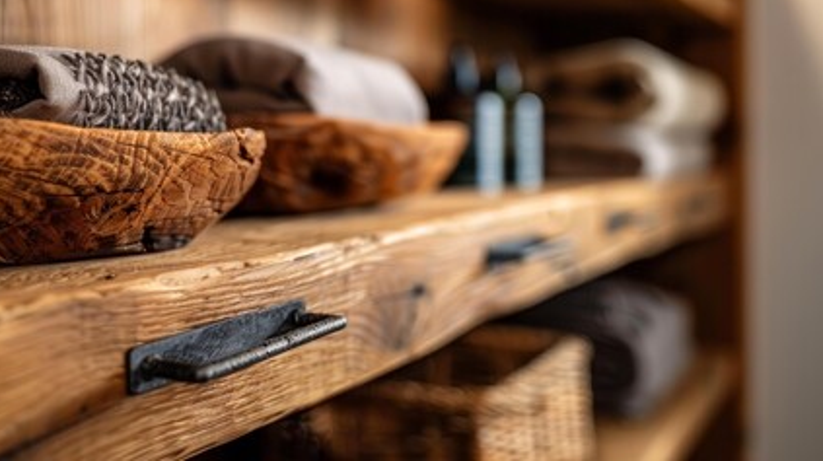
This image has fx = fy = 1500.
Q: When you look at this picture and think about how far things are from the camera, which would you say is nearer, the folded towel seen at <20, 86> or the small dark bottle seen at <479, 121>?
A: The folded towel
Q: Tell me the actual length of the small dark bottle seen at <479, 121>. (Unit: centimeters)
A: Approx. 17 centimeters
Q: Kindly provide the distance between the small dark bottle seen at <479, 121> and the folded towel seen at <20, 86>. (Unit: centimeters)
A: Approx. 93 centimeters
